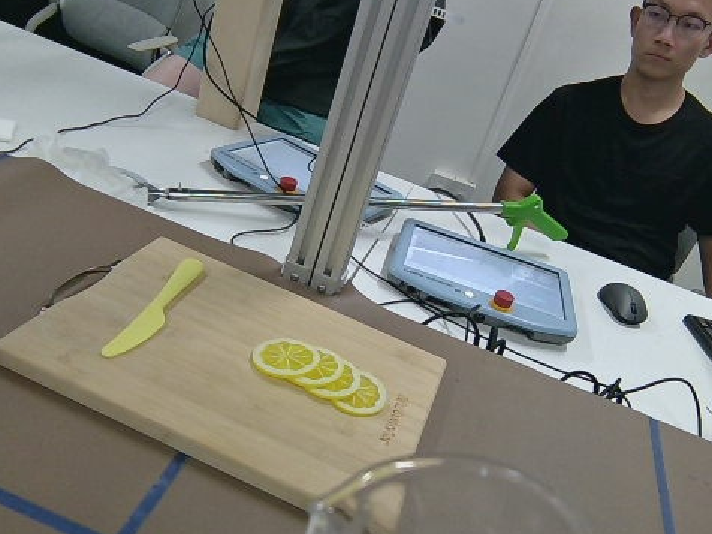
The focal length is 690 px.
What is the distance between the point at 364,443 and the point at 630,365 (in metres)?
0.64

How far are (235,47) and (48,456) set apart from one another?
1.02 m

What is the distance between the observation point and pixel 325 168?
698 millimetres

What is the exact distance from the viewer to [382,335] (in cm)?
69.9

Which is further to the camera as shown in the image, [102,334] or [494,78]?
[494,78]

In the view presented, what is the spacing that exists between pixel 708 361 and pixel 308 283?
0.76 m

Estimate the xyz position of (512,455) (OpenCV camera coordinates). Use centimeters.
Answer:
(14.2, 17.2, 62.4)

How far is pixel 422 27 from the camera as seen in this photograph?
62.1cm

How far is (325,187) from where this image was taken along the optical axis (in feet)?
2.32

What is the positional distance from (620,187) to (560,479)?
1.15 m

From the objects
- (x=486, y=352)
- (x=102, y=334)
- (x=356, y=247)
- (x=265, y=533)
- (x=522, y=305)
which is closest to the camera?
(x=265, y=533)

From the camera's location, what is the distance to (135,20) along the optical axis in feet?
7.86

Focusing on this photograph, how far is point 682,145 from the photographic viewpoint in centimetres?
154.9

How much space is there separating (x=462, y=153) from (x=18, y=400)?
7.506 ft

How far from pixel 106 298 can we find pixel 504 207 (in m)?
0.77

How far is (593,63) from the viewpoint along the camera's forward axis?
2.40 metres

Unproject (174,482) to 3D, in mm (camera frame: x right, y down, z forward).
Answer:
(-129, 154, 496)

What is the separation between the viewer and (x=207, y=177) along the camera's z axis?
1186 mm

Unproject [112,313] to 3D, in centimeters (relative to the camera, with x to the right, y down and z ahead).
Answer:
(-21.1, 4.1, 61.0)

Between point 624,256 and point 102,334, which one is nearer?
point 102,334

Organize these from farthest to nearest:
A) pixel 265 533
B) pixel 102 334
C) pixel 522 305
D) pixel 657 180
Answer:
1. pixel 657 180
2. pixel 522 305
3. pixel 102 334
4. pixel 265 533

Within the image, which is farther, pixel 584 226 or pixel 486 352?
pixel 584 226

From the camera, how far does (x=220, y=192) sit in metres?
1.07
